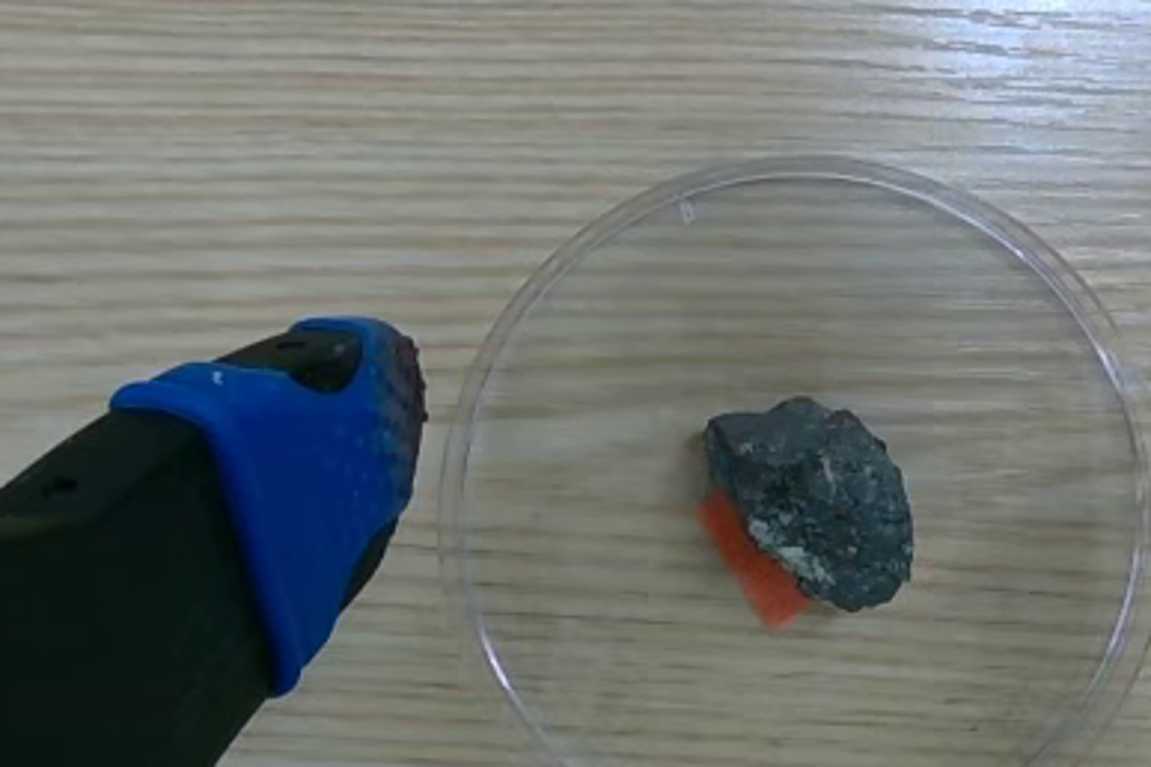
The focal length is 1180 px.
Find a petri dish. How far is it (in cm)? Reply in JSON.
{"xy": [834, 744], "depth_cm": 15.7}
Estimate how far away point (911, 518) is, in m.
0.157
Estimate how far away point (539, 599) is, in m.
0.156
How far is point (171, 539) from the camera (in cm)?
8.2
